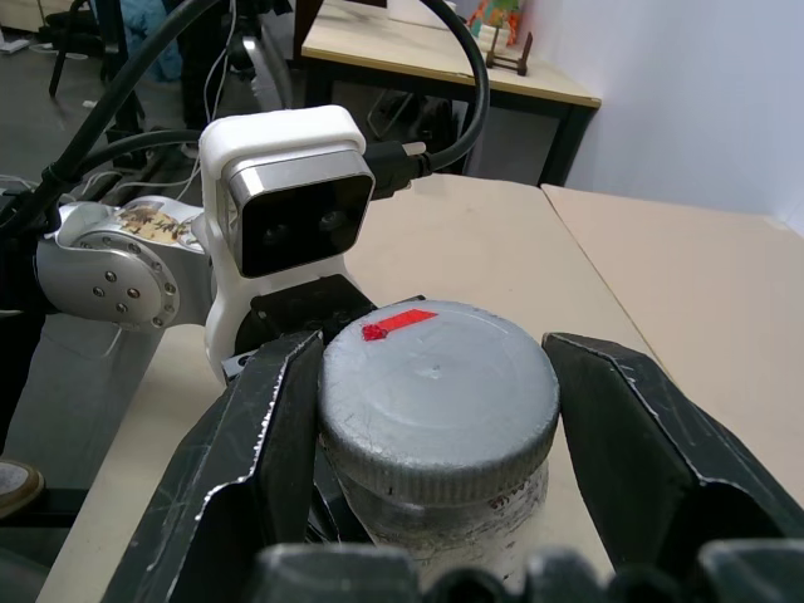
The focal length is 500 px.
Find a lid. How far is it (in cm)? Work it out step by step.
Position in the image: (436, 396)
Endpoints: (320, 402), (558, 402)
Size in the image = 558 - 320 = 238 px
Real size ≈ 4.3 cm
Depth = focal length * real size / size in the image = 500 * 4.3 / 238 = 9.0 cm
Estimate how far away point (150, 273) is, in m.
0.237
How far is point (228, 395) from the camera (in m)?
0.071
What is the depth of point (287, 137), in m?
0.141
